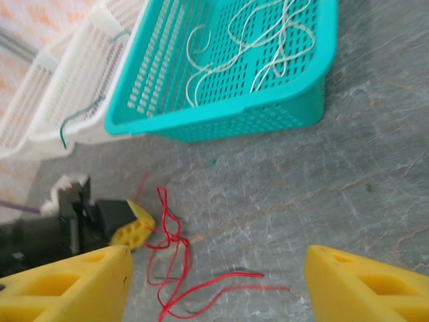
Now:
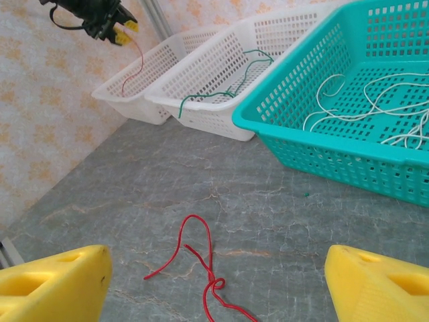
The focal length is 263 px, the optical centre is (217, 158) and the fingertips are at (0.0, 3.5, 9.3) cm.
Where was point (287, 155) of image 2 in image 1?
[182, 135]
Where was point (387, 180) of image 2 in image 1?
[270, 119]
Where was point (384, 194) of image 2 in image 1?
[273, 130]
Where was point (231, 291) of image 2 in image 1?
[182, 286]
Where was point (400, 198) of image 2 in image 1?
[285, 128]
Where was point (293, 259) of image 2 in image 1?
[222, 230]
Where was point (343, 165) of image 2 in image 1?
[231, 123]
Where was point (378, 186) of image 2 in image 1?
[266, 127]
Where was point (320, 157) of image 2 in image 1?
[209, 127]
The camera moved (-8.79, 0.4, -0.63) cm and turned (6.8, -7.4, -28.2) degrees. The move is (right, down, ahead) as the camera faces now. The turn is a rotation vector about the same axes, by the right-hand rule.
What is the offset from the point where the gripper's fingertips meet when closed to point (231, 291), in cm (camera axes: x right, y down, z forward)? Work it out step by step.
Match in image 1: (182, 286)
Lens distortion: small
With the camera's turn undone = (182, 286) rotated by (-6.8, 7.4, 28.2) degrees = (148, 297)
Disparity in x = 148 - 231 = -83 px
Pixels from centre = 148 - 217 = -69 px
Depth = (focal length · move right - pixels from centre · move ahead) / disparity = (263 · (-8.79) - (-69) · (-0.63)) / (-83) = (-2311.77 - 43.47) / (-83) = -2355.24 / (-83) = 28.4 cm
Right of the camera = (x - centre x) · depth / focal length = (231 - 217) · 28.4 / 263 = 1.5 cm
Down from the camera = (y - centre y) · depth / focal length = (291 - 158) · 28.4 / 263 = 14.4 cm
From the fingertips = (right, down, depth) - fingertips = (1.5, 14.4, 28.4) - (0.0, 3.5, 9.3) = (1.5, 10.9, 19.1) cm
Between the fingers? no
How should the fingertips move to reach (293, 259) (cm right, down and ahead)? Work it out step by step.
Match in image 1: (222, 230)
Lens distortion: small
With the camera's turn undone = (222, 230) rotated by (-6.8, 7.4, 28.2) degrees = (212, 266)
Disparity in x = 212 - 293 = -81 px
Pixels from centre = 212 - 217 = -5 px
Depth = (focal length · move right - pixels from centre · move ahead) / disparity = (263 · (-8.79) - (-5) · (-0.63)) / (-81) = (-2311.77 - 3.15) / (-81) = -2314.92 / (-81) = 28.6 cm
Right of the camera ≈ 8.4 cm
Down from the camera ≈ 11.0 cm
From the fingertips = (right, down, depth) - fingertips = (8.4, 11.0, 28.6) - (0.0, 3.5, 9.3) = (8.4, 7.5, 19.3) cm
Between the fingers? no
